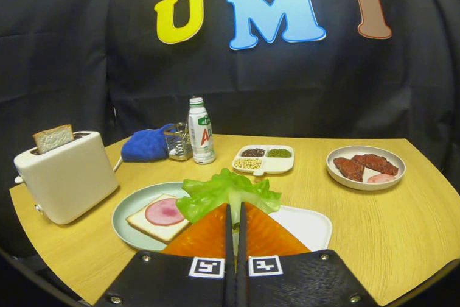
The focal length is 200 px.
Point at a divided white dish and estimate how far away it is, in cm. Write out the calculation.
Position in the image: (264, 159)
Edge pixels: (233, 160), (294, 160)
Size in pixels = 294 − 233 = 61 px
Physical size ≈ 16.8 cm
Depth = focal length × physical size / size in pixels = 200 × 16.8 / 61 = 55.1 cm
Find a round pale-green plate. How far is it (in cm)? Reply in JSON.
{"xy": [128, 208], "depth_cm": 32.3}
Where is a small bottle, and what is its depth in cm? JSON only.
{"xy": [201, 131], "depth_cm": 53.0}
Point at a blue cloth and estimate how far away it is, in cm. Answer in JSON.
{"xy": [146, 144], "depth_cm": 59.1}
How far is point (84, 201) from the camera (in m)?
0.297
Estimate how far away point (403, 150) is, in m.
0.472
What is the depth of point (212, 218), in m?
0.119
